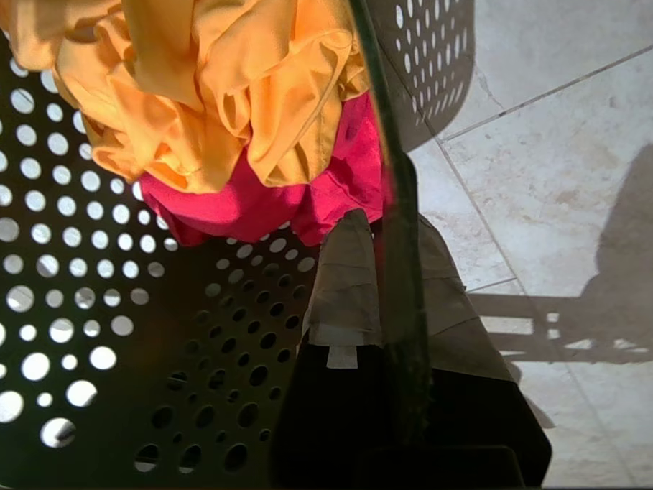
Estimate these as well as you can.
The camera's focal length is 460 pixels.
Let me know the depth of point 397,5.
Its depth is about 33.5 cm.

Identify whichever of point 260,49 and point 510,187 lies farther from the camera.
Point 510,187 is deeper.

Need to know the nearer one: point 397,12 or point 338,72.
Going with point 338,72.

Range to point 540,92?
It's 36.8 cm away.

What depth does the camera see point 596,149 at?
Around 39.2 cm.

